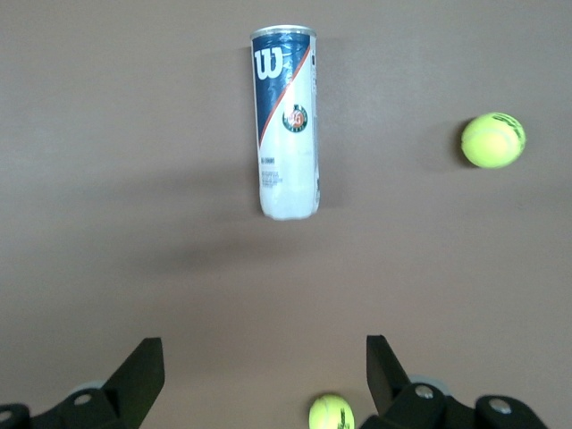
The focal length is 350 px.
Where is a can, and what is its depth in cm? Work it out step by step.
Position in the image: (282, 48)
Edges: (283, 25), (288, 219)
Size in pixels = √((288 - 283)² + (219 - 25)²) = 194 px
Physical size ≈ 20.8 cm
Distance = focal length × physical size / size in pixels = 350 × 20.8 / 194 = 37.5 cm
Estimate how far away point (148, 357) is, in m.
0.133
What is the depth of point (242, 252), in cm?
49.2
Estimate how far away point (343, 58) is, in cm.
43.2
